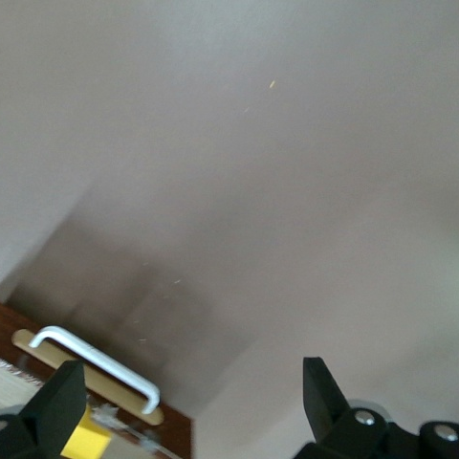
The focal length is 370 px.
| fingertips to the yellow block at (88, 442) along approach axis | 25.6 cm |
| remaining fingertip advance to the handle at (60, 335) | 25.1 cm |
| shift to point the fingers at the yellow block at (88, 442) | 14.5 cm to the left, then 22.6 cm down |
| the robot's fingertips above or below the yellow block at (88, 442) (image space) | above |
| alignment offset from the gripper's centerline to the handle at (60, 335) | 16.9 cm to the left, then 8.9 cm down |
